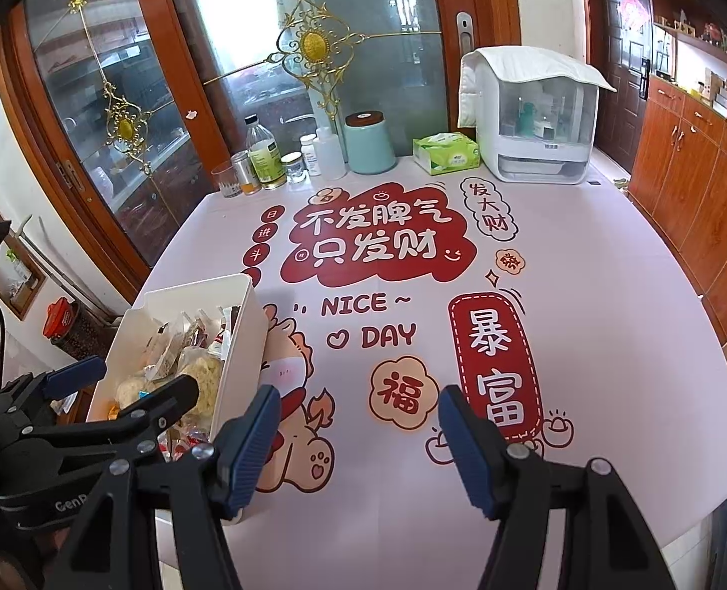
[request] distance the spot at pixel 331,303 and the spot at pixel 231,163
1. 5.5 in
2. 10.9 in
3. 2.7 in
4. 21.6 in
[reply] 4.
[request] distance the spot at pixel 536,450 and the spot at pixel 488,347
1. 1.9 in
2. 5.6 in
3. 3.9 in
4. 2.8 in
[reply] 2.
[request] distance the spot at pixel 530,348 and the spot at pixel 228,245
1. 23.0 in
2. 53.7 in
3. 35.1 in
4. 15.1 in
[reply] 1.
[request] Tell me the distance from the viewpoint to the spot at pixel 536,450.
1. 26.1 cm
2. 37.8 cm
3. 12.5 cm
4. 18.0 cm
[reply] 1.
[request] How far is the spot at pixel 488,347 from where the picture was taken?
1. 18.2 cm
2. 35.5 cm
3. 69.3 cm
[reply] 2.
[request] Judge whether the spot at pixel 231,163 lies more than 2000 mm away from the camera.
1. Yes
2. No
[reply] 2.
